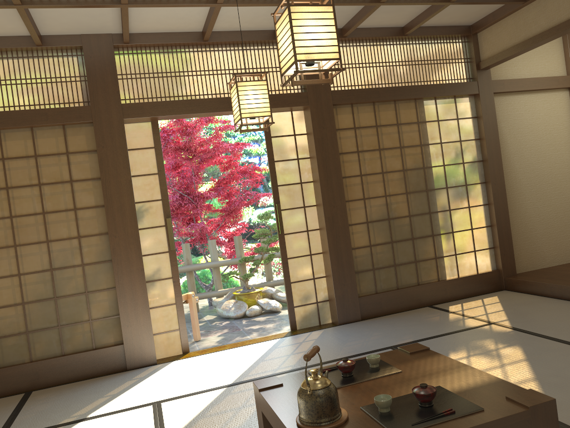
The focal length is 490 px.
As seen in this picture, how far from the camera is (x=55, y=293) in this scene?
170 inches

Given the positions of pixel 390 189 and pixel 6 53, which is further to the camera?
pixel 390 189

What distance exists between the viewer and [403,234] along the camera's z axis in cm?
532

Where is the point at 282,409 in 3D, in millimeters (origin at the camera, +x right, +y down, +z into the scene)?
(-11, 877, 2220)

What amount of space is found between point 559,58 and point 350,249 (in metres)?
3.61

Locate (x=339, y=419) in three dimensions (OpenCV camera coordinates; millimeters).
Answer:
(220, 835, 2004)

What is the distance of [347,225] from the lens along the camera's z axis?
5025 millimetres

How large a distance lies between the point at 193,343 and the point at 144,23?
3312 mm

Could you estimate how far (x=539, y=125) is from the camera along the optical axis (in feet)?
19.2

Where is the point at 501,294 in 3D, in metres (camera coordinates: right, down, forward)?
(2.34, 0.87, 5.34)

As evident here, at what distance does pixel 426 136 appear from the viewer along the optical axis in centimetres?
543

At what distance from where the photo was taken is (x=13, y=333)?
13.8ft

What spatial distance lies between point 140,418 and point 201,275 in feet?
25.5

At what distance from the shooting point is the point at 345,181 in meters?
5.14

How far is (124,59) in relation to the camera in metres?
4.53

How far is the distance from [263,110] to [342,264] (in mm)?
2201

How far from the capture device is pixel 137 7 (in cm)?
376

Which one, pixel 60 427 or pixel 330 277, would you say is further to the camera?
pixel 330 277

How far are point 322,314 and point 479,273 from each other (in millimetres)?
1886

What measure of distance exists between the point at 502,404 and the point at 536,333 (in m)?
2.19

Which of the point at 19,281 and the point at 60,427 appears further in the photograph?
the point at 19,281

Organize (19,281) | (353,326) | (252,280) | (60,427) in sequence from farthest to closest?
1. (252,280)
2. (353,326)
3. (19,281)
4. (60,427)

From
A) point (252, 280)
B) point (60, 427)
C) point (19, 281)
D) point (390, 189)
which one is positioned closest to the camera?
point (60, 427)
